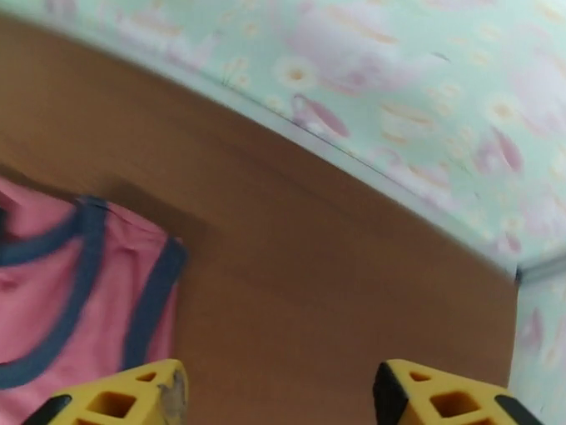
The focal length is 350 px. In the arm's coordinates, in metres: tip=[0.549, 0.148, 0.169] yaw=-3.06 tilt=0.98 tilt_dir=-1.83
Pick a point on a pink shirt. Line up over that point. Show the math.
Pink shirt: pixel (72, 302)
Going straight down, the gripper lands at: (196, 349)
Error right in the picture ≈ -0.089 m
Error up in the picture ≈ 0.020 m
Picture right, in the arm's axes = (cos(yaw), sin(yaw)) = (cos(-3.06), sin(-3.06)) = (-0.997, -0.082)
Picture up, in the arm's axes = (-sin(yaw), cos(yaw)) = (0.082, -0.997)
Move = error right × picture right + error up × picture up = -0.089 × (-0.997, -0.082) + 0.020 × (0.082, -0.997) = (0.090, -0.013) m
Goal = tip + move = (0.549, 0.148) + (0.090, -0.013) = (0.639, 0.135) m
Length of the move = √(0.090² + (-0.013)²) = 0.091 m
Lined up before the move (within 0.02 m)? 0.091 ≥ 0.02, so no
